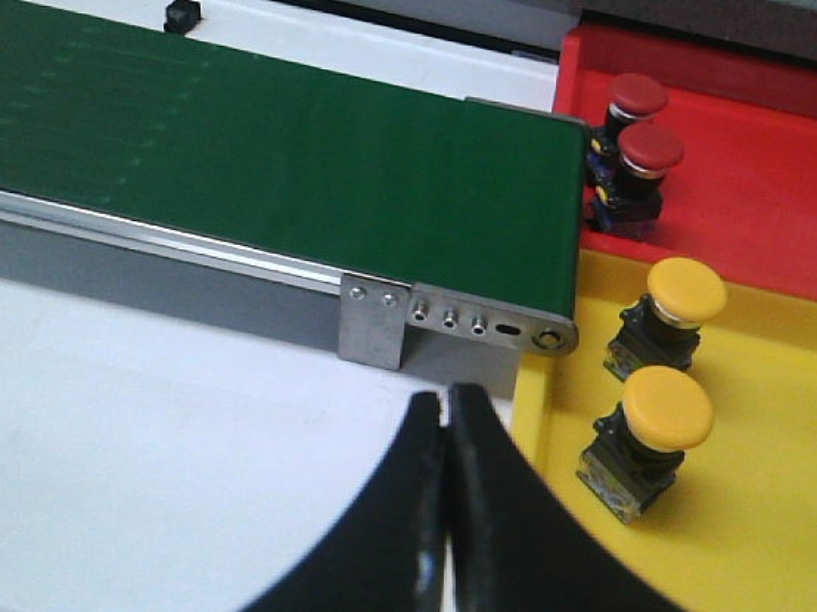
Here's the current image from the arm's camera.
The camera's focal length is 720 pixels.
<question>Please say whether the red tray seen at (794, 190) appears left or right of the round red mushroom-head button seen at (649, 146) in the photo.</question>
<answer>right</answer>
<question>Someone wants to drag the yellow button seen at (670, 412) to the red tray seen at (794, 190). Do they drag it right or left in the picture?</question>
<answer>right</answer>
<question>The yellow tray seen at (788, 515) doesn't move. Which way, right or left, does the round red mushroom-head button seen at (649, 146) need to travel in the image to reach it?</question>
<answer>right</answer>
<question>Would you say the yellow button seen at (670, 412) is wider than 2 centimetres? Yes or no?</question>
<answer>Yes.</answer>
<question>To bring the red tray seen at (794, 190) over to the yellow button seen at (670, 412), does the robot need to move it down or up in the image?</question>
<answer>down</answer>
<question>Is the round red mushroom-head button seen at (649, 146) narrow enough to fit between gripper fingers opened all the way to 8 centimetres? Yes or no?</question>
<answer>Yes.</answer>
